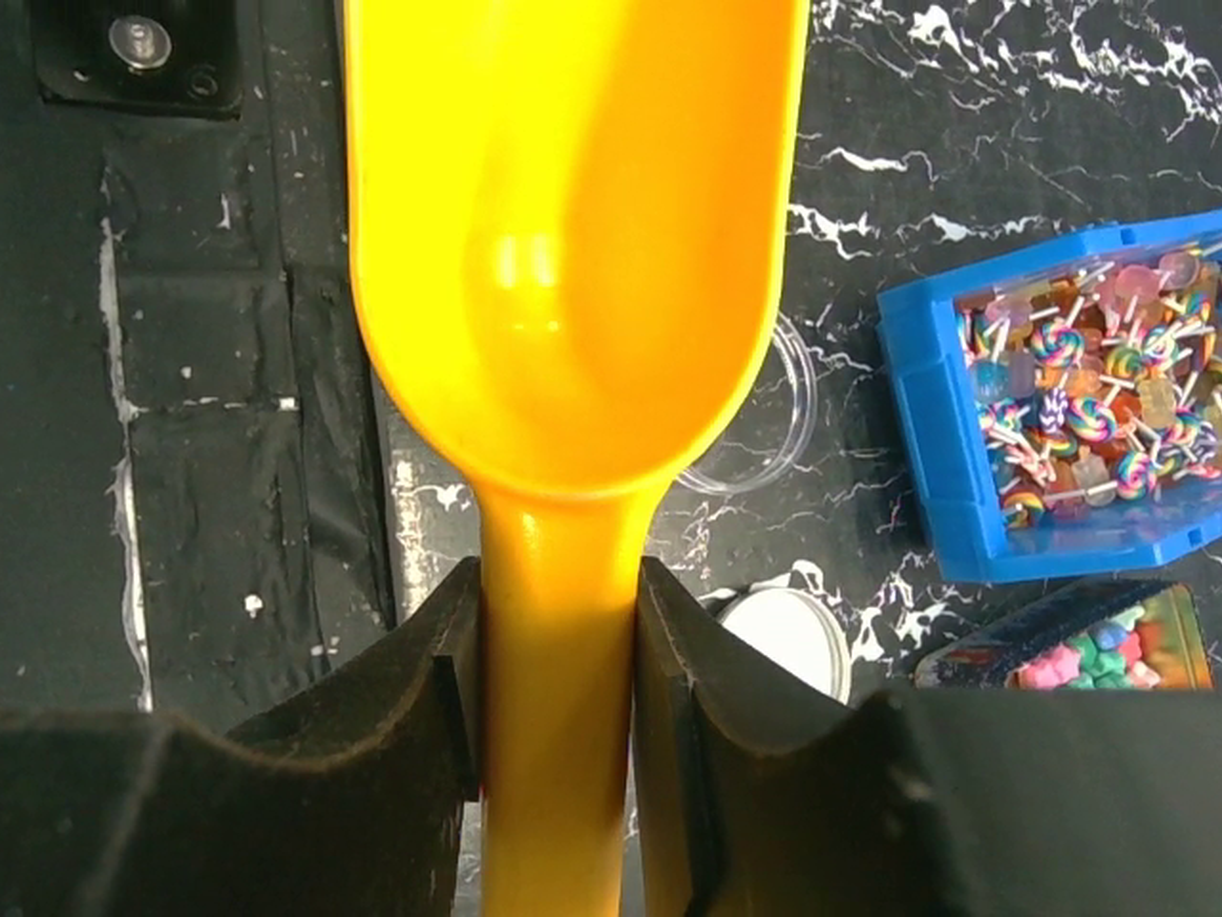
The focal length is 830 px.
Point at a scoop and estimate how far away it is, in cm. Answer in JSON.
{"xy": [571, 128], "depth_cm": 11.4}
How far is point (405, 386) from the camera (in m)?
0.110
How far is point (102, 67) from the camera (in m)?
0.301
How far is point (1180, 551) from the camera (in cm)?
36.8
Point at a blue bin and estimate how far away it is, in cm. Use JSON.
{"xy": [1133, 535], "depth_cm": 38.4}
